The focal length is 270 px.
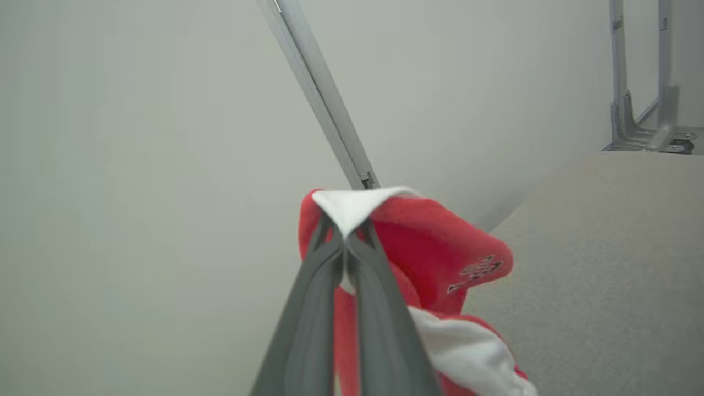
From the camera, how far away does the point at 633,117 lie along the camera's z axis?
80.2cm

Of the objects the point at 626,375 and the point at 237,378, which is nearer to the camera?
the point at 626,375

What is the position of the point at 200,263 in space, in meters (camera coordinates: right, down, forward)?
(-0.311, 0.152, 0.554)

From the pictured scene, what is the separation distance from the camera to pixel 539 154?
0.753m

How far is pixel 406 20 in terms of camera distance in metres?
0.552

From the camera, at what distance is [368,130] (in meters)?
0.593

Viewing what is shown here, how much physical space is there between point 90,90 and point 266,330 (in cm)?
59.0

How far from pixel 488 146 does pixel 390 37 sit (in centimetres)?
36.8

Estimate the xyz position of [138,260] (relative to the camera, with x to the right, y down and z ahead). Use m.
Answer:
(-0.415, 0.137, 0.516)

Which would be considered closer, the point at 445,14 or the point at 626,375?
the point at 626,375

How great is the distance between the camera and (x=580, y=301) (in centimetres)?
34.4

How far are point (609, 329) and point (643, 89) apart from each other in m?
0.912

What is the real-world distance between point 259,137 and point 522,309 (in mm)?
525

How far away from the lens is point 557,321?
0.337 meters

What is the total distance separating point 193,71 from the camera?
0.474 meters

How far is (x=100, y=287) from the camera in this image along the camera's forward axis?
0.505 m

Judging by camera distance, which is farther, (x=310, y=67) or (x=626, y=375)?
(x=310, y=67)
